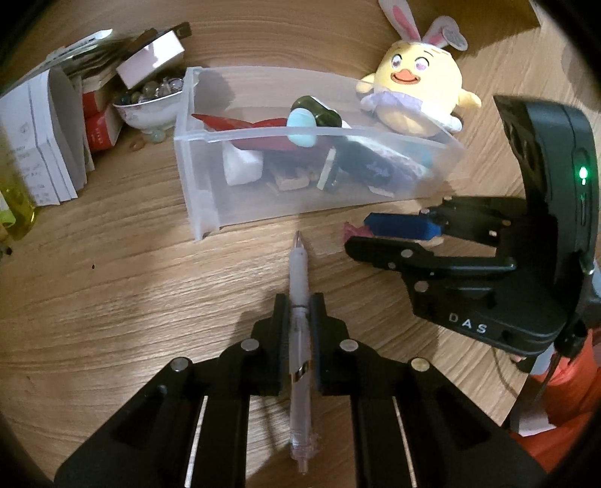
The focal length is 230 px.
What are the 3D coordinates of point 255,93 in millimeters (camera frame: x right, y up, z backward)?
(-50, 166, -214)

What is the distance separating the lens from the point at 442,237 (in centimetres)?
20.1

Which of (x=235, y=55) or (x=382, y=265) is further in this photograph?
(x=235, y=55)

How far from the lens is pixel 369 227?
17.5 cm

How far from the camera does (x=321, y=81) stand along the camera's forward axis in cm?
22.6

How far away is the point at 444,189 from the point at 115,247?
1.181ft

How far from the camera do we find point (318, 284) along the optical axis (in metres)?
0.146

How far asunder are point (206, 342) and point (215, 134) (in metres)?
0.106

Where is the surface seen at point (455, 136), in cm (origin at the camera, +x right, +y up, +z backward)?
(29.0, 19.8, -32.6)

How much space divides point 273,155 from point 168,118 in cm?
17.6

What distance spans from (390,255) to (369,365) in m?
0.082

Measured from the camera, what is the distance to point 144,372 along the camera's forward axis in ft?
0.294

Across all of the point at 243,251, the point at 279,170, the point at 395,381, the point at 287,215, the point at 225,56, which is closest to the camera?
the point at 395,381

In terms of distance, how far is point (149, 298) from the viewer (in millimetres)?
115

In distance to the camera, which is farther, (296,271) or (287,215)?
(287,215)

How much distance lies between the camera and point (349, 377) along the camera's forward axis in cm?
6.5

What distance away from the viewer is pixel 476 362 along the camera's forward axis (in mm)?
127

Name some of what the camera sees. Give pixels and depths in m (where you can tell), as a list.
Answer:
- clear plastic bin (210, 210)
- white pen (299, 285): 0.130 m
- candy (351, 230)
